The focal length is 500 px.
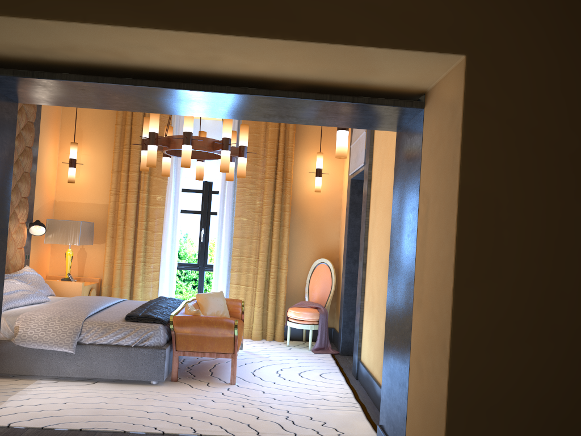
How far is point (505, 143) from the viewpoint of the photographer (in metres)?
2.19

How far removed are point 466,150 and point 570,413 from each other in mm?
1225

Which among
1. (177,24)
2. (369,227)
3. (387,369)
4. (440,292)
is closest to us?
(177,24)

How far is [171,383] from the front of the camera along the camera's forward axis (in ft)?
14.8

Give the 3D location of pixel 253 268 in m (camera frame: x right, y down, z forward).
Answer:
(-0.50, 0.54, 6.77)

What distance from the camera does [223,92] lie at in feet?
8.82

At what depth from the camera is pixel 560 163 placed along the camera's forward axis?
2.21 meters

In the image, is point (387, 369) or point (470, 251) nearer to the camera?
point (470, 251)

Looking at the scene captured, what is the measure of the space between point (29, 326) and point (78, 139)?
3310mm

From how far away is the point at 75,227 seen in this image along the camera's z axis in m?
6.13

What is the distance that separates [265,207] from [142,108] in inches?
144

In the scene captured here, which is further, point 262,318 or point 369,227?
point 262,318

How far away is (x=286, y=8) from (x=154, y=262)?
200 inches

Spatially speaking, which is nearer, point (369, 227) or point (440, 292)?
point (440, 292)

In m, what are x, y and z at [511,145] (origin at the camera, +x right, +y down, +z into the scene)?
(0.96, -0.36, 2.20)

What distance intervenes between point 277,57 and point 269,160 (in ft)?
14.4

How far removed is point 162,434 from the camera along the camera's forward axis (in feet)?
11.1

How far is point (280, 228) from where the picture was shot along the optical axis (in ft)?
22.3

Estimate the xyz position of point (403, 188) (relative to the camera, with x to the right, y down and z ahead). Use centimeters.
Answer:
(69, -24, 306)

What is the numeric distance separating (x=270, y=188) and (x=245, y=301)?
155 centimetres

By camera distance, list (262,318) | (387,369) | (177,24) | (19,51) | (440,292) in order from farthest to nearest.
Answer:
(262,318) > (387,369) > (19,51) > (440,292) > (177,24)

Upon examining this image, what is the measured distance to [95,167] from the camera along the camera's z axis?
6835 millimetres
